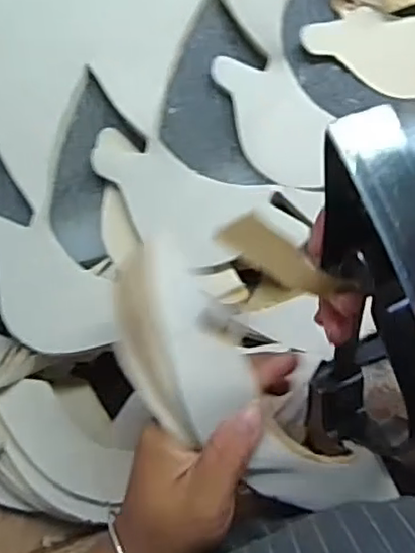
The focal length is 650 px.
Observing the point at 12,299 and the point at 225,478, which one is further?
the point at 12,299

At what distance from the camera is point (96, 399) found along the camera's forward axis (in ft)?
1.634

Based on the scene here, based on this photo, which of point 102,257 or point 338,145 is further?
point 102,257

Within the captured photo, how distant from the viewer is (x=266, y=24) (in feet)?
1.648

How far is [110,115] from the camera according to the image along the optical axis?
1.702 feet

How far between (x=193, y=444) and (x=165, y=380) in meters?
0.037

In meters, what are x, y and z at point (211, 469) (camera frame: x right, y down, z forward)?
(0.002, 0.098, 0.333)

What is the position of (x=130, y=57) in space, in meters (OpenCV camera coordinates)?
(-0.060, -0.172, 0.511)

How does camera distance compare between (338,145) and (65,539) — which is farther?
(65,539)

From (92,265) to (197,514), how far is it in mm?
214

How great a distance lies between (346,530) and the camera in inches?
11.21

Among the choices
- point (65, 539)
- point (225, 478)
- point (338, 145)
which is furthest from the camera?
point (65, 539)

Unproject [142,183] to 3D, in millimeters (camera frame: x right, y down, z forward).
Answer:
(-48, -69, 487)

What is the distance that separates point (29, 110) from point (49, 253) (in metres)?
0.117

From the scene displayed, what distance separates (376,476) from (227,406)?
96 millimetres

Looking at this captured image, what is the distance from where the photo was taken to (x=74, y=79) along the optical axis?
511 mm

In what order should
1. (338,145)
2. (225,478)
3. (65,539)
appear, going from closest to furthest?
(338,145)
(225,478)
(65,539)

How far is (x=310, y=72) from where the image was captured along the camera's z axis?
20.13 inches

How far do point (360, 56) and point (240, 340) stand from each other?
0.243 metres

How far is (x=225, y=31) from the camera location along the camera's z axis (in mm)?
521

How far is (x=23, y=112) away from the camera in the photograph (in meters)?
0.509

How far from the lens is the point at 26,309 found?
473 millimetres

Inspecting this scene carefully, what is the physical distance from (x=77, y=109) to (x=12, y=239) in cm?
11.6
